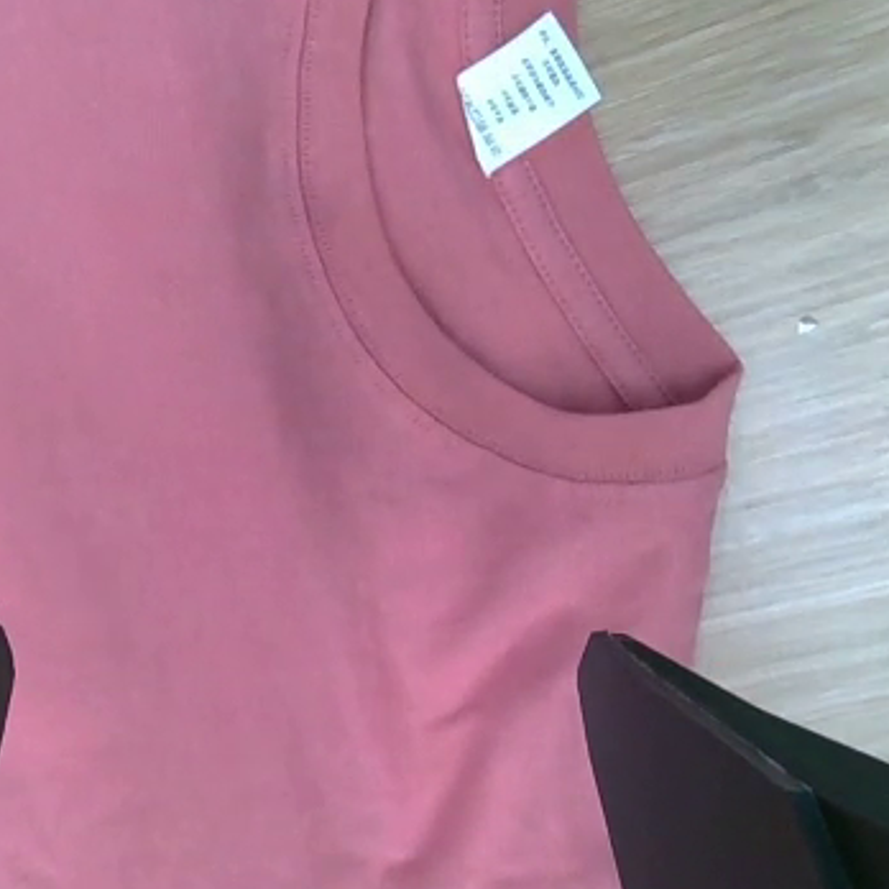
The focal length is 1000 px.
Hey, is the white label within 400 mm of your fingertips right now? Yes.
The gripper tips — how far from the salmon-red t-shirt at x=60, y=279 in mm? Answer in a sentence. The gap between the jaw tips and the salmon-red t-shirt is about 190 mm.
